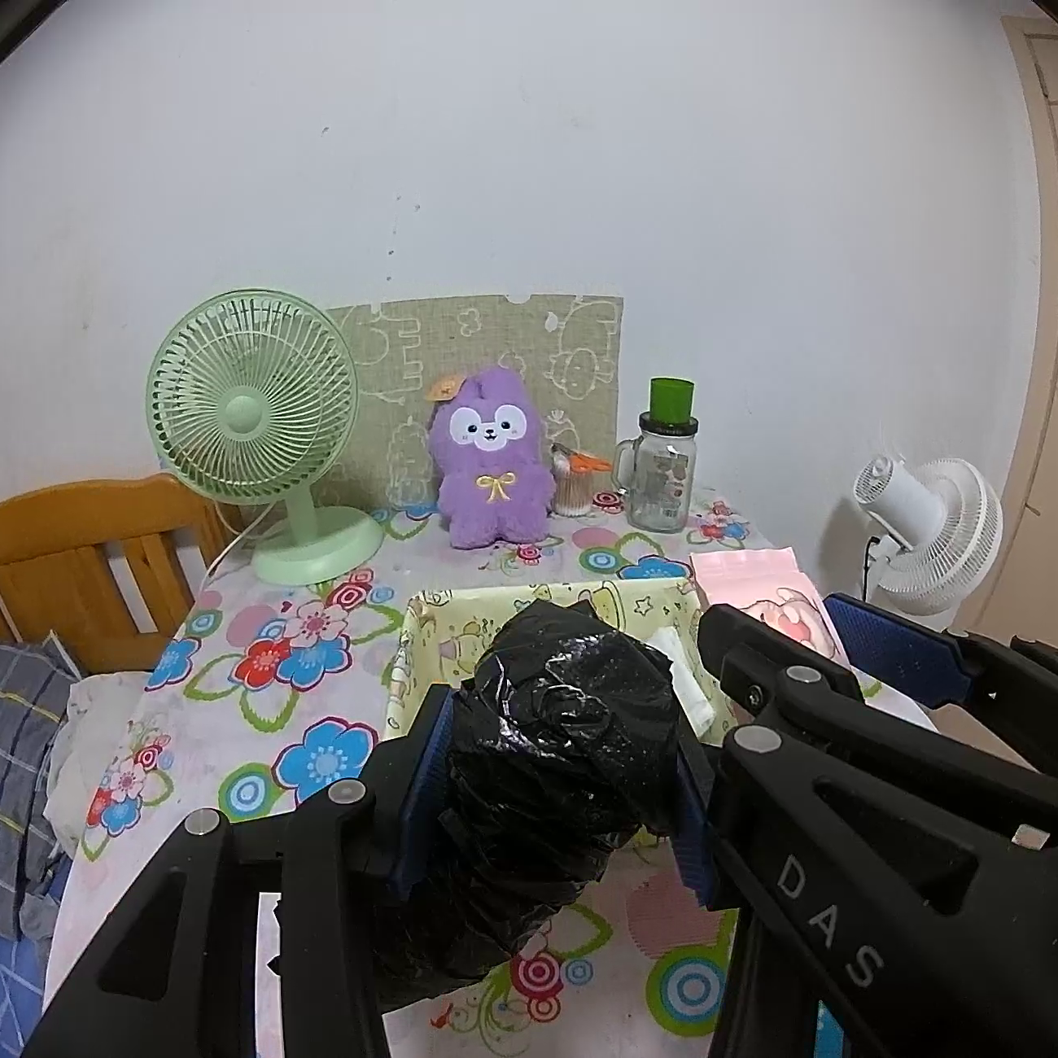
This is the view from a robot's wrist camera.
The z-distance from the camera to the black plastic bag is 8.4 cm.
In reality, the purple plush is 12.3 cm wide.
